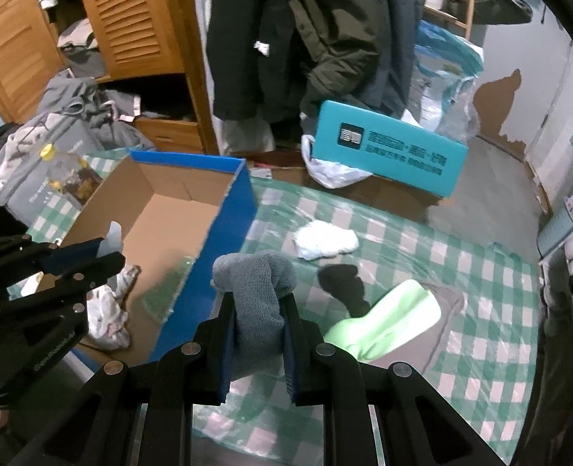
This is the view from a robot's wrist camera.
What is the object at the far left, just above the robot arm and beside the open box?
A clear bottle with a yellow cap
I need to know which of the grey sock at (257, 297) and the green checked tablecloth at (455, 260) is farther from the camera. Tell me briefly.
The green checked tablecloth is deeper.
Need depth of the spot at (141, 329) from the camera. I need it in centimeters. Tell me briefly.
30.4 cm or so.
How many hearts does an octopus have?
An octopus has three hearts.
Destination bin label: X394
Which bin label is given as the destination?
X394
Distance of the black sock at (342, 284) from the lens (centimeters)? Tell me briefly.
Approximately 32.6 cm.
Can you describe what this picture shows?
A black robotic gripper holds a grey piece of fabric above a covered table with other small cloth items, an open box and a teal box, while dark clothes hang behind.
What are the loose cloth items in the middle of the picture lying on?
A green and white checked cloth
